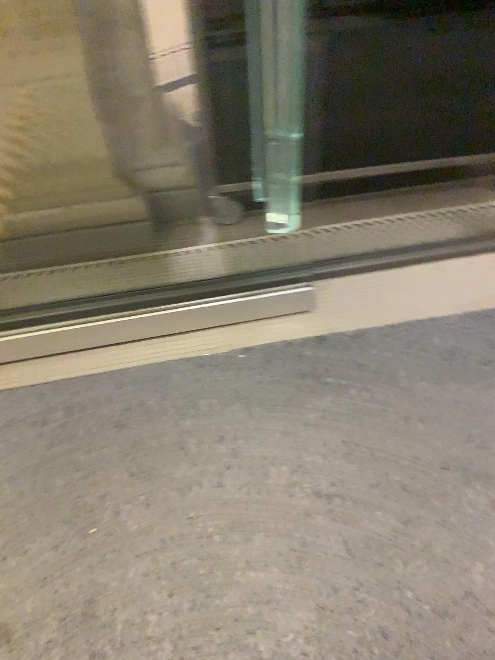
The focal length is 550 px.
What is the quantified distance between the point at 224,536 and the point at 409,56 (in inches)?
63.9

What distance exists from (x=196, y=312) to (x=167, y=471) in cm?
54

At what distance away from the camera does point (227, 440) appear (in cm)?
153

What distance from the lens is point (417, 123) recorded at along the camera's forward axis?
6.59 ft

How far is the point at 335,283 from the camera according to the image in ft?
6.33

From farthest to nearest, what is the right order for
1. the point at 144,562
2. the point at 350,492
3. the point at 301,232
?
1. the point at 301,232
2. the point at 350,492
3. the point at 144,562

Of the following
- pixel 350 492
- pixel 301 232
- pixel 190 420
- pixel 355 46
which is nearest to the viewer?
pixel 350 492

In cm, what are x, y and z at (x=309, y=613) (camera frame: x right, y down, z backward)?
(14, 64, -121)

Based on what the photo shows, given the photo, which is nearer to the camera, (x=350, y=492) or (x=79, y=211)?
(x=350, y=492)

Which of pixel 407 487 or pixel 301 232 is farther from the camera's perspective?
pixel 301 232

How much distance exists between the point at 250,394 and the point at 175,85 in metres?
1.19

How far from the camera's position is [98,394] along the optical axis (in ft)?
5.46

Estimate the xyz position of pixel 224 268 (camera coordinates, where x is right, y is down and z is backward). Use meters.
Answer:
(-0.09, -0.21, -2.10)

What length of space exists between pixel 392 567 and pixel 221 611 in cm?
40

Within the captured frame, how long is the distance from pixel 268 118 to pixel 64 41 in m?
0.71

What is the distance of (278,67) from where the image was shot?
6.04 feet

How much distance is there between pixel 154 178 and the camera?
2.12 m

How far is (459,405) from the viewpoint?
61.9 inches

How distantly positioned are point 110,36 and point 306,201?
1.00 m

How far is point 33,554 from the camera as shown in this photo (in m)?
1.34

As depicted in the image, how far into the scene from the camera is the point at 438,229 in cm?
219

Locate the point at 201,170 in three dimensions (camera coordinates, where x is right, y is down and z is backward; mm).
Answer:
(-183, -618, -2205)

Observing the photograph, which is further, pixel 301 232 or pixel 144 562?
pixel 301 232
